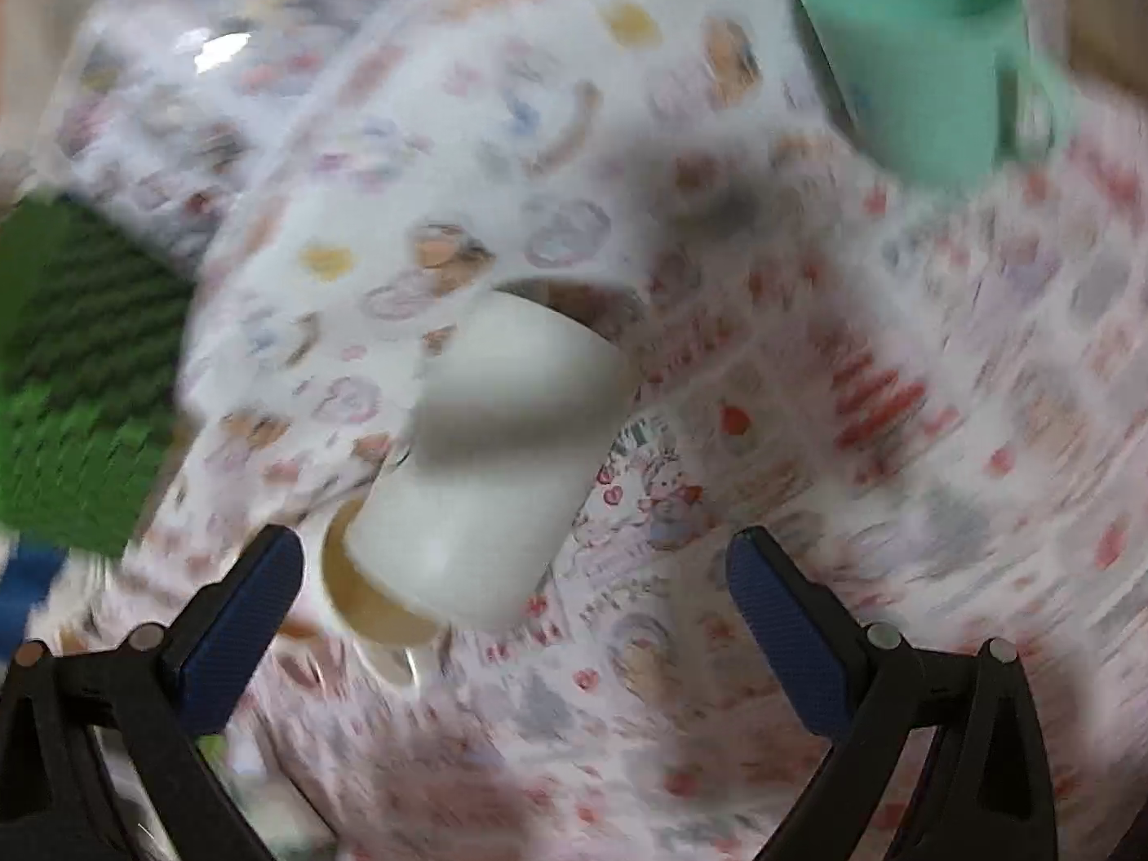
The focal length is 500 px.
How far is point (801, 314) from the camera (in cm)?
16.8
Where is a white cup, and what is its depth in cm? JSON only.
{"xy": [458, 532], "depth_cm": 15.3}
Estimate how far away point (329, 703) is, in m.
0.268
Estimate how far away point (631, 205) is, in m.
0.185
